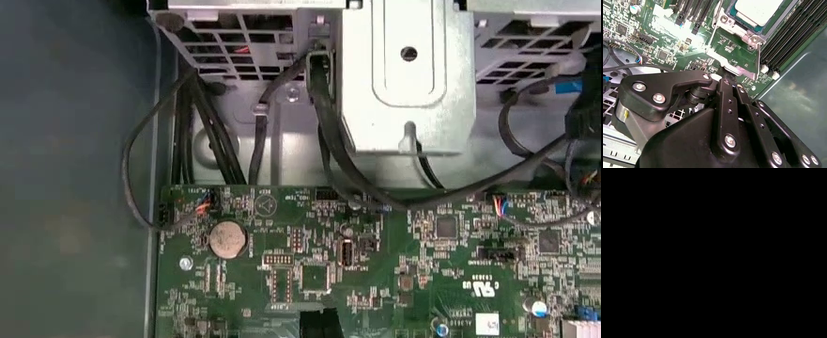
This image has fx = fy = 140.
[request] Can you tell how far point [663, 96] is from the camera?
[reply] 74 millimetres
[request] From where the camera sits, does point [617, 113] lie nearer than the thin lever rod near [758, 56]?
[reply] yep
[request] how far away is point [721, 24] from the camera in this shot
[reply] 169 millimetres
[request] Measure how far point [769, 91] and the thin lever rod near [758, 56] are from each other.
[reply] 63 millimetres
